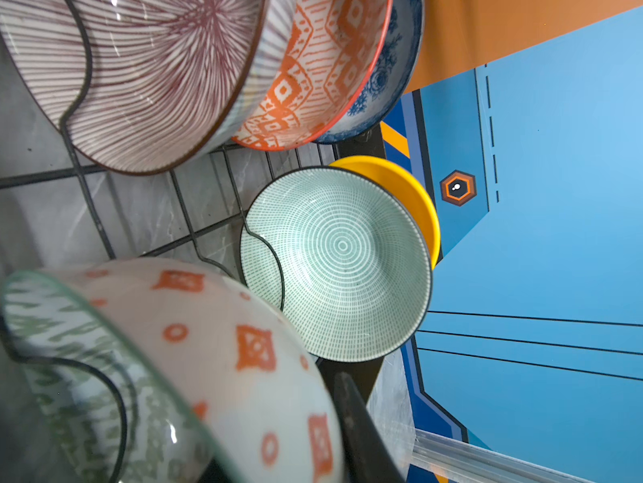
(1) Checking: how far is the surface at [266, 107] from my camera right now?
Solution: Roughly 172 millimetres.
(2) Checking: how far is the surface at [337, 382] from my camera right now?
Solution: Roughly 91 millimetres.
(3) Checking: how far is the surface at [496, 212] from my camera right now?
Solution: Roughly 380 millimetres.
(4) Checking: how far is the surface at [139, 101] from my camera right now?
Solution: Roughly 111 millimetres.
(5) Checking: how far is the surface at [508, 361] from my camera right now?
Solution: Roughly 438 millimetres.
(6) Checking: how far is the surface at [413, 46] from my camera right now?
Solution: Roughly 171 millimetres.
